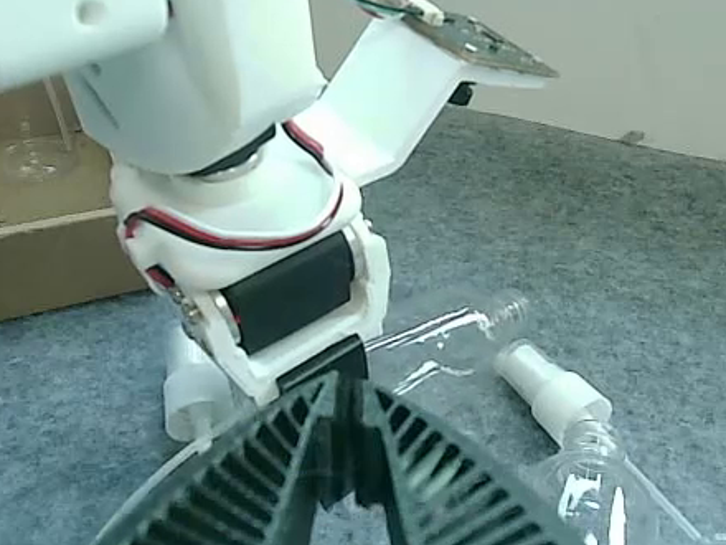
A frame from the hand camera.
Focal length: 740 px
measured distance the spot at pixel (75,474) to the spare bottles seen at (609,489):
166 millimetres
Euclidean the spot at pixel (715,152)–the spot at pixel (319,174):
345 millimetres
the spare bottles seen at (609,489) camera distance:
211 millimetres
